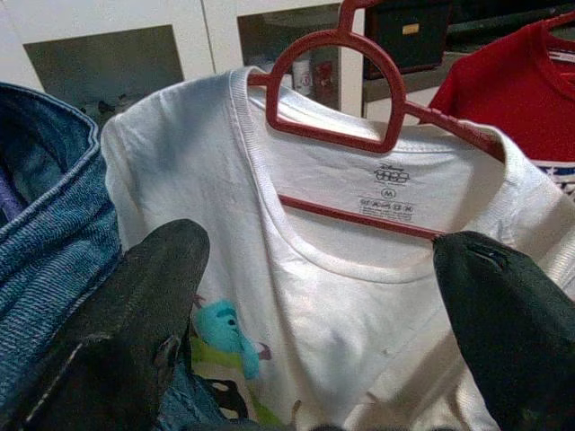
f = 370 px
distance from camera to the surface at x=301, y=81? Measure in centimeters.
Approx. 100.9 cm

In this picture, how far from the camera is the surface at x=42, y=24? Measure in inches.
Approx. 22.5 in

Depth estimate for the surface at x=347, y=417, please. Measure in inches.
Approx. 13.1 in

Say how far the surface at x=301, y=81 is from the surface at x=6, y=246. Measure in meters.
Approx. 1.001 m

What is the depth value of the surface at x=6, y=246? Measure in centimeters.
Approx. 8.4 cm

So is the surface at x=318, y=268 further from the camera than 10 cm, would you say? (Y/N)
Y

